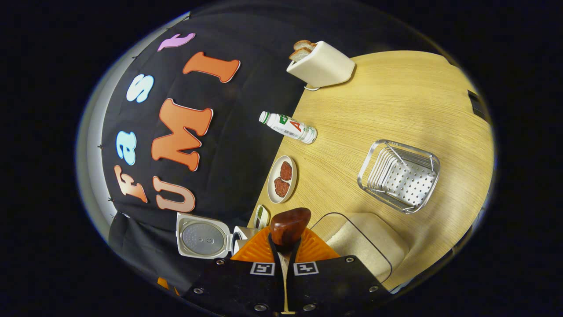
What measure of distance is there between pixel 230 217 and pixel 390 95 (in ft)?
3.57

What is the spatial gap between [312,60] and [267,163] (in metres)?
0.62

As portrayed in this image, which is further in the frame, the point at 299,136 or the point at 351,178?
the point at 299,136

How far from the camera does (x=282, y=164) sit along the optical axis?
1.916 feet

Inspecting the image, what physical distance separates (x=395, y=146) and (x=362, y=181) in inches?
4.13

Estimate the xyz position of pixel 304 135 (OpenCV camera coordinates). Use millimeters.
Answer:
(66, -87, 407)

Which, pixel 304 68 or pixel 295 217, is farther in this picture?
pixel 304 68

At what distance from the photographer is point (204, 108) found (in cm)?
55.3

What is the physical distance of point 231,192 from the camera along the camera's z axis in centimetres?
78.7

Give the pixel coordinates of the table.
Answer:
(396, 101)

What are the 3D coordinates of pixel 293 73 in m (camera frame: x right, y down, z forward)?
(0.038, -0.345, 0.398)

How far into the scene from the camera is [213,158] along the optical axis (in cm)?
66.9

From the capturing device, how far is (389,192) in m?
0.19

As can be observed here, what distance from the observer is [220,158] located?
0.68 m

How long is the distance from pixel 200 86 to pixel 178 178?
1.874 feet

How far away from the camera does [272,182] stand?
2.022 ft

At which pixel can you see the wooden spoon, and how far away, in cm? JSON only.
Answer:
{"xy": [288, 225], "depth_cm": 9.2}

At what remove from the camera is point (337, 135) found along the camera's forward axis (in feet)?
1.15
